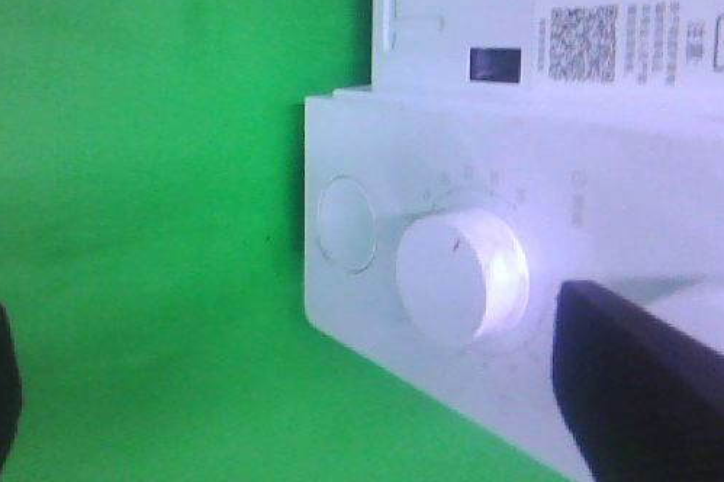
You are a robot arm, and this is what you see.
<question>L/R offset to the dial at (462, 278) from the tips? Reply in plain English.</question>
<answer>My estimate is 0.052 metres right.</answer>
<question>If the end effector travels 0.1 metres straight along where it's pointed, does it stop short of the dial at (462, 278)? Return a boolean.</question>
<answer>False</answer>
